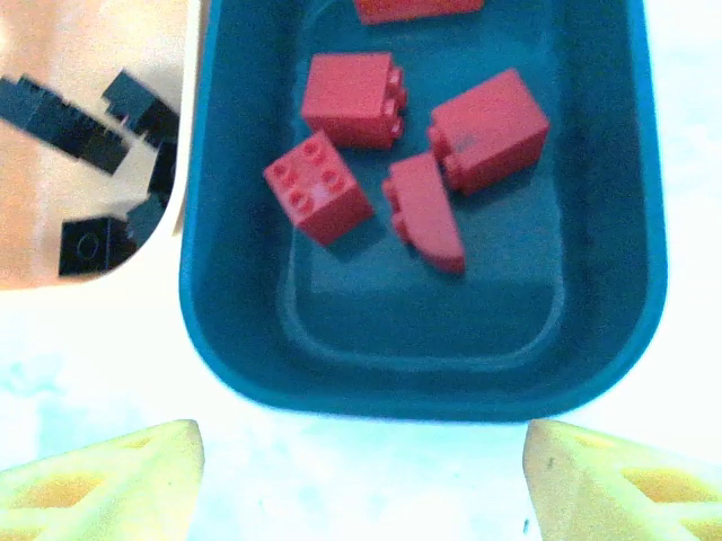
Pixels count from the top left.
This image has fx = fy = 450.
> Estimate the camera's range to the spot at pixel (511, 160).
19.2cm
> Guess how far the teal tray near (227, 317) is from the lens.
17.9cm
